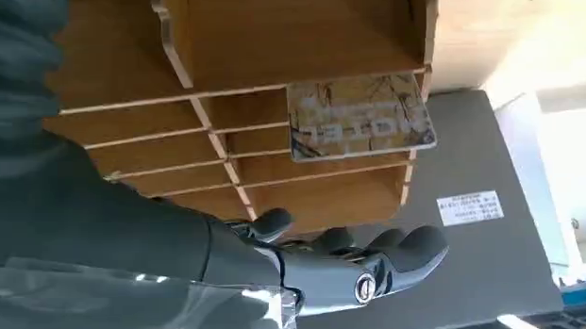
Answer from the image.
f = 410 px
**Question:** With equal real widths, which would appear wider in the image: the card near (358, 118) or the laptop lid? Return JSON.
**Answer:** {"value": "the card"}

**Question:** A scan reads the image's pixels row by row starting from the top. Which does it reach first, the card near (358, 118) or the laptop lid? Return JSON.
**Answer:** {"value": "the card"}

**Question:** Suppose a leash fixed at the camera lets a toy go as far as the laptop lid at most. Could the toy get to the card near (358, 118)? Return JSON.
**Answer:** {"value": "yes"}

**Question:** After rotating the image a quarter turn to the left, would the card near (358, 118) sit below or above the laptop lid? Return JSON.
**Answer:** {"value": "below"}

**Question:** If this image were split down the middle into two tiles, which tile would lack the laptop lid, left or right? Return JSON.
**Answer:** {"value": "left"}

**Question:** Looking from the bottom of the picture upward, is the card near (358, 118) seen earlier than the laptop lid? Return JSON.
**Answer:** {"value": "no"}

